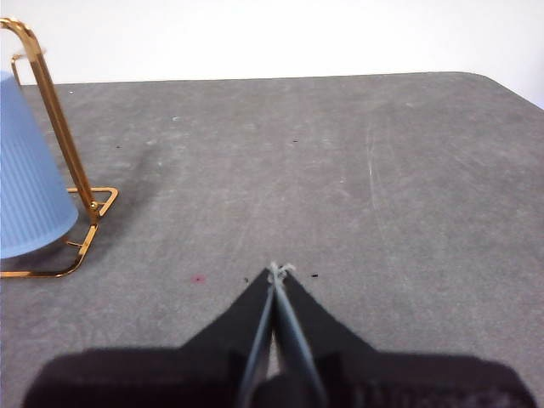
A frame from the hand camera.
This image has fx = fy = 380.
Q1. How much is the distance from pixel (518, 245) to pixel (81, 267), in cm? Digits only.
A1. 35.3

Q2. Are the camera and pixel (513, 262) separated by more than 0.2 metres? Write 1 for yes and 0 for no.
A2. 1

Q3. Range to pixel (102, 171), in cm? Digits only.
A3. 42.8

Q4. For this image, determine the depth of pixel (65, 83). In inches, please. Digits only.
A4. 27.5

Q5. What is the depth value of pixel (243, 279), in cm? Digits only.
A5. 29.0

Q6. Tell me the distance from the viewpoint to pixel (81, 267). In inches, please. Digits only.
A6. 11.9

